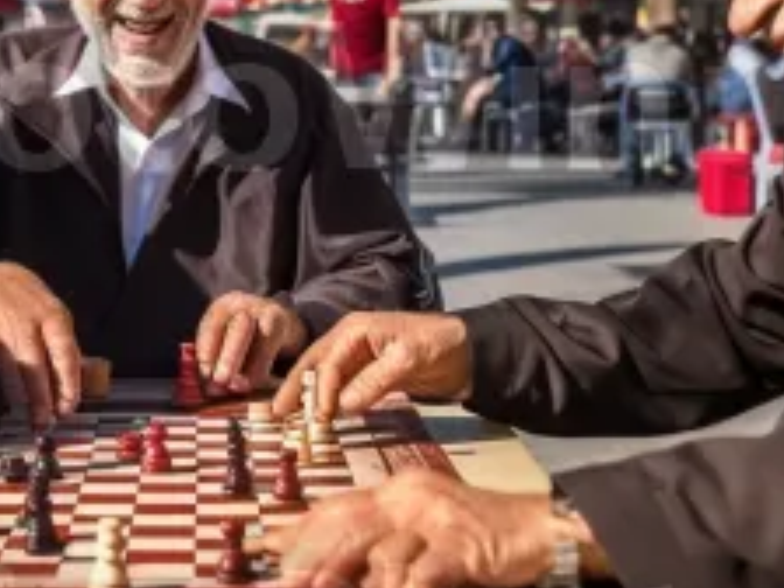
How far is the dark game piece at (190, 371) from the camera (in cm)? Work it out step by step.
Endpoints: (185, 341), (190, 409)
True size ≈ 10.6 cm
Apparent size = √((190 − 185)² + (409 − 341)²) = 68 px
Focal length ≈ 1670 px
Depth = focal length × true size ÷ apparent size = 1670 × 10.6 ÷ 68 = 260.3 cm
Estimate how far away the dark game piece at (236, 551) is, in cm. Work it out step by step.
Endpoints: (228, 519), (238, 584)
True size ≈ 6.4 cm
Apparent size = √((238 − 228)² + (584 − 519)²) = 66 px
Depth = focal length × true size ÷ apparent size = 1670 × 6.4 ÷ 66 = 161.9 cm
